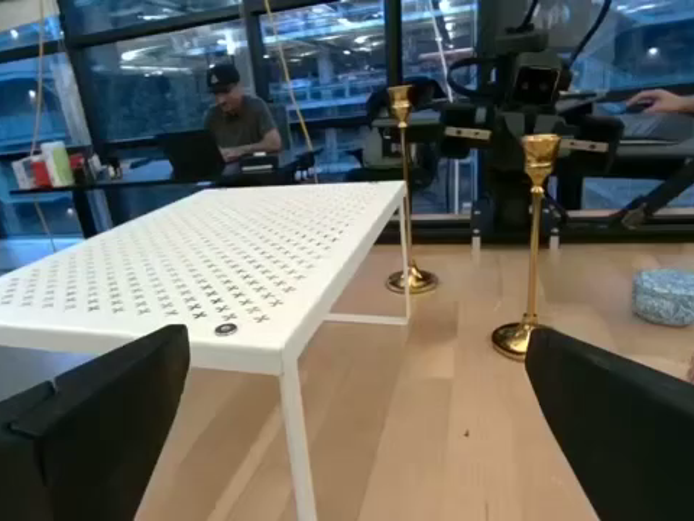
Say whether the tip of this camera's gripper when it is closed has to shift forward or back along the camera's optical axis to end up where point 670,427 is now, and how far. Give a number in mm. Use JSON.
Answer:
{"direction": "back", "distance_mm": 38}

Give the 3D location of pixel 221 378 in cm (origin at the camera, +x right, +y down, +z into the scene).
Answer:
(-12.1, 11.3, 44.0)

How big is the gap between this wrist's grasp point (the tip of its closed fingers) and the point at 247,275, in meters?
0.161

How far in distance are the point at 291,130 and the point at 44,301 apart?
9.781ft

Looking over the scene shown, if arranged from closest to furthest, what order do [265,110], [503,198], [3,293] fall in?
[3,293] < [503,198] < [265,110]

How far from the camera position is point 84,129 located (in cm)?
341.4

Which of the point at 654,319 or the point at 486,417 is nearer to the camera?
the point at 486,417

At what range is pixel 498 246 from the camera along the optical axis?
2.391ft

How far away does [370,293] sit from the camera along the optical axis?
602 mm

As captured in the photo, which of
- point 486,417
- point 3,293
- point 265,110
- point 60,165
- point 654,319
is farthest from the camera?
point 265,110

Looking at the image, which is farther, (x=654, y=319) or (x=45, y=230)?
(x=45, y=230)

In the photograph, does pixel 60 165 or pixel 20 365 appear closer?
pixel 20 365

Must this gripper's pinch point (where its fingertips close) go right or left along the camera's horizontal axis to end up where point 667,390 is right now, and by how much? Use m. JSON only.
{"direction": "right", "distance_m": 0.048}

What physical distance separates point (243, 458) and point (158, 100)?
3500mm

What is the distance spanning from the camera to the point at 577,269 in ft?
2.033

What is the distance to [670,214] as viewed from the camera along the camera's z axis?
28.95 inches

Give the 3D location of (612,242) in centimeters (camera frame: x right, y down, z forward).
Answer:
(38.0, -2.6, 70.0)

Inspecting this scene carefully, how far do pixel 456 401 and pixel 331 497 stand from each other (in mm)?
135

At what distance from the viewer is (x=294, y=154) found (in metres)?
2.506

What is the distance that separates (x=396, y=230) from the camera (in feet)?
2.612

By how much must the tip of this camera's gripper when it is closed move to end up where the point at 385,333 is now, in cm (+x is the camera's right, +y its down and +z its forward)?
(3.8, 5.7, 39.1)

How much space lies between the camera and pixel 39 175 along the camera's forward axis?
226.4 cm

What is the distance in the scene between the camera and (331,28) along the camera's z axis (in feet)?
9.971

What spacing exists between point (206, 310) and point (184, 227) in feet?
0.579

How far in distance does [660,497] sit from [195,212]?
408 millimetres

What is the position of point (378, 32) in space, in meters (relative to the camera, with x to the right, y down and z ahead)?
(0.193, -1.460, 3.026)

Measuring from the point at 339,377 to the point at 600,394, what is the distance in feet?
1.176
